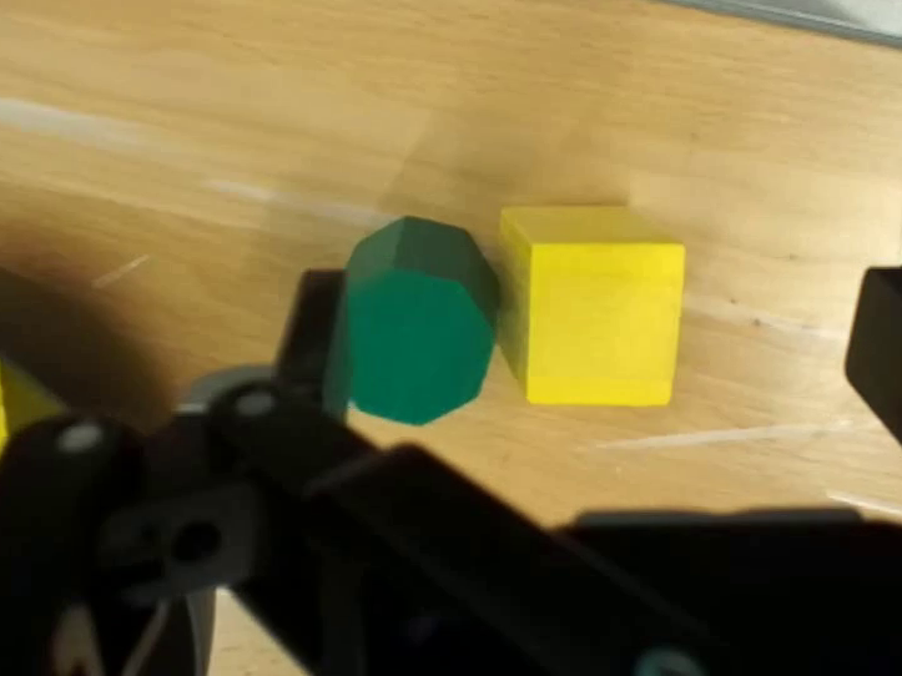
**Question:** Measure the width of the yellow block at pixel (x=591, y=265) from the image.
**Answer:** 1.5 inches or so.

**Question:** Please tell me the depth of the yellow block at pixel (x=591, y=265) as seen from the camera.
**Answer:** Looks like 7.7 inches.

